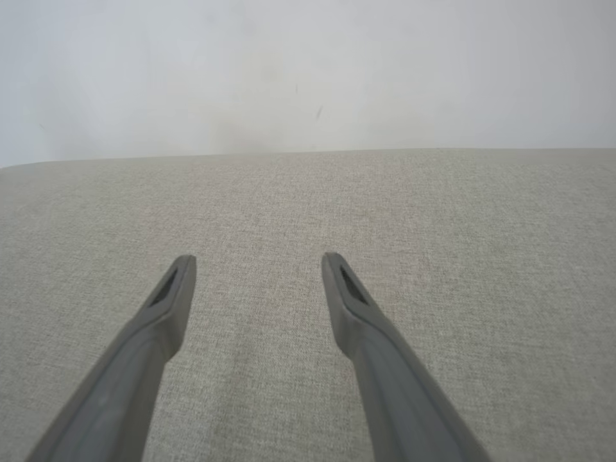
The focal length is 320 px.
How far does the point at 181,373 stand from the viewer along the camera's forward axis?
138 millimetres

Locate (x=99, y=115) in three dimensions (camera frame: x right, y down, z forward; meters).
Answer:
(-0.391, -0.218, 0.559)

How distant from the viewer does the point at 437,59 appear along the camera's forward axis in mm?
442

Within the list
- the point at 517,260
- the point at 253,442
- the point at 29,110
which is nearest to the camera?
the point at 253,442

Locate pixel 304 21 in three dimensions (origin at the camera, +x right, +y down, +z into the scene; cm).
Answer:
(-0.6, -28.0, 43.9)

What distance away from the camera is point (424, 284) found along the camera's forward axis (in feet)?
0.568

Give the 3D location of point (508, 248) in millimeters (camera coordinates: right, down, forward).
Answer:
(115, 11, 193)

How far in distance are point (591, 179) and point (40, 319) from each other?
1.321 feet

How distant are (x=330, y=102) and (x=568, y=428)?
46.3 cm

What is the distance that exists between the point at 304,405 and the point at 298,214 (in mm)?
138

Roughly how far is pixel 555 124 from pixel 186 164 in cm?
48.8

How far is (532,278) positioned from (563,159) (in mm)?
189

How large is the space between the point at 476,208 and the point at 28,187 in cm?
46.1

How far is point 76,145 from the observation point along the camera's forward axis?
1.978 ft

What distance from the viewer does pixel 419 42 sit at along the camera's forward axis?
0.434 metres

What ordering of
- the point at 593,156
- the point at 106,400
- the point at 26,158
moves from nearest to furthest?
the point at 106,400, the point at 593,156, the point at 26,158

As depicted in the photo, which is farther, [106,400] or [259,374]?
[259,374]

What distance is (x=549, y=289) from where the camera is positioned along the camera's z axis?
0.552 feet

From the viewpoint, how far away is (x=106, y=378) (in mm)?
59

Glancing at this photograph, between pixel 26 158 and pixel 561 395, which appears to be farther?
pixel 26 158

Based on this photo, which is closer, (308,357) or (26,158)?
(308,357)

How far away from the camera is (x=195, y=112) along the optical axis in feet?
1.734

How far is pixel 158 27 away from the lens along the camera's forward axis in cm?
46.4
